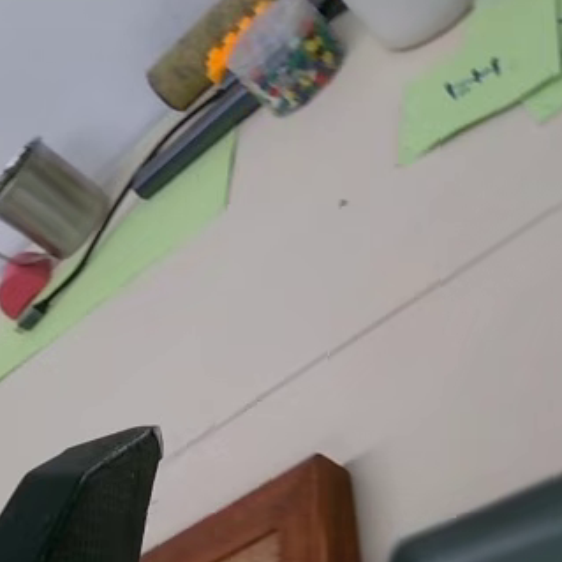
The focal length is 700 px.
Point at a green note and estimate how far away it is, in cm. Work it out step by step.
Location: (510, 53)
Edges: (402, 110), (557, 22)
Apparent size = sqrt((557 - 402)**2 + (110 - 22)**2) = 178 px
Real size ~ 7.7 cm
Depth = focal length * real size / apparent size = 700 * 7.7 / 178 = 30.3 cm
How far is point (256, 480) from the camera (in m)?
0.25
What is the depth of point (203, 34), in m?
0.53
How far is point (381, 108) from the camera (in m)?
0.35
